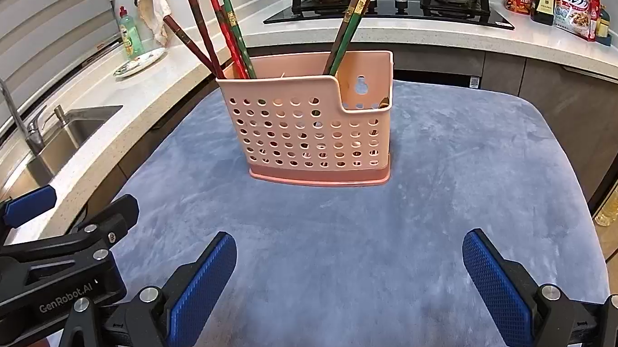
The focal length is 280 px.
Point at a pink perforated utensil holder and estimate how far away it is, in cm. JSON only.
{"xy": [306, 127], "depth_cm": 29.0}
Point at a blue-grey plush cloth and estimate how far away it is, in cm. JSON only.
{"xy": [349, 323], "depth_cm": 21.7}
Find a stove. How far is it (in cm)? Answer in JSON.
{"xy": [435, 4], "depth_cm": 79.9}
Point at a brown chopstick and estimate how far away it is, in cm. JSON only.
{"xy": [170, 22], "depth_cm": 20.8}
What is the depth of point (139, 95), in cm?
49.5
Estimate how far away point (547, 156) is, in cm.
34.9
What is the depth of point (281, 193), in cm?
33.6
